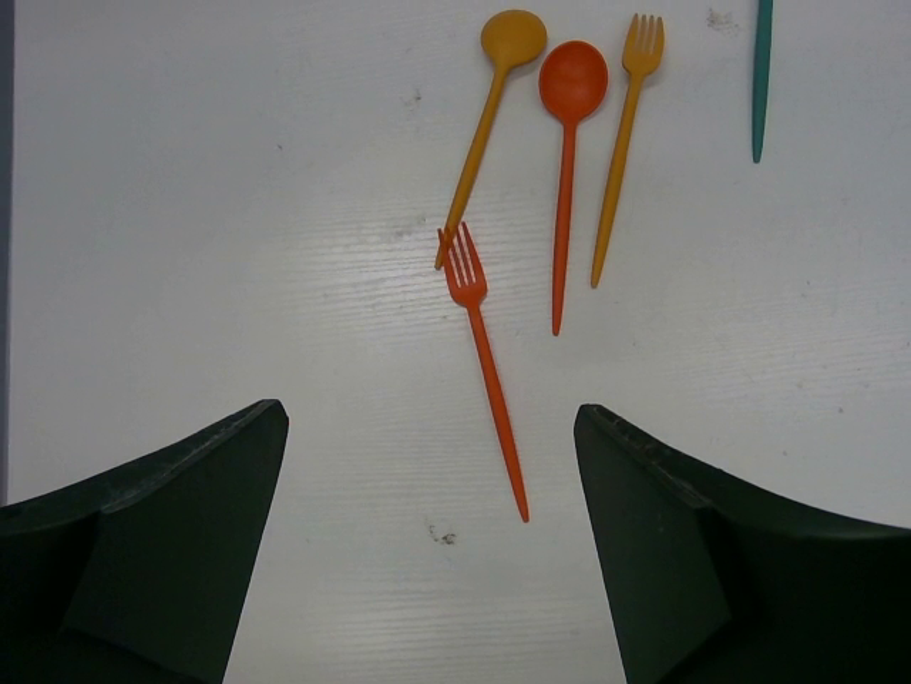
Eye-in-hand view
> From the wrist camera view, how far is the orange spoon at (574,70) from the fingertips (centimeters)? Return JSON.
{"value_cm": 27.0}
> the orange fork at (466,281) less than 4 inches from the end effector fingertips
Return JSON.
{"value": false}
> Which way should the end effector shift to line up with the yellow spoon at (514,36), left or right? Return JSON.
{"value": "right"}
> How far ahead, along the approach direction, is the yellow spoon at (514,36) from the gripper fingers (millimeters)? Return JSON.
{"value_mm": 286}
